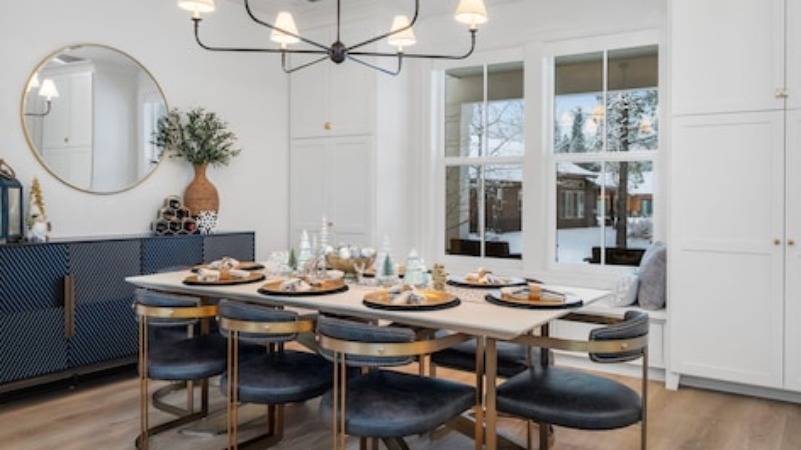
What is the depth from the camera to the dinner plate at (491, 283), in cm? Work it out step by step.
Opposite edges: (447, 282), (527, 282)
Actual size across the line of sight: about 38.9 cm
Size in pixels = 527 - 447 = 80 px
Focal length: about 630 px
Distance = focal length * actual size / size in pixels = 630 * 38.9 / 80 = 306.3 cm
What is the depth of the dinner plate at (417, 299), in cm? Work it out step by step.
Opposite edges: (362, 299), (460, 299)
Actual size across the line of sight: about 39.4 cm
Size in pixels = 460 - 362 = 98 px
Distance = focal length * actual size / size in pixels = 630 * 39.4 / 98 = 253.3 cm
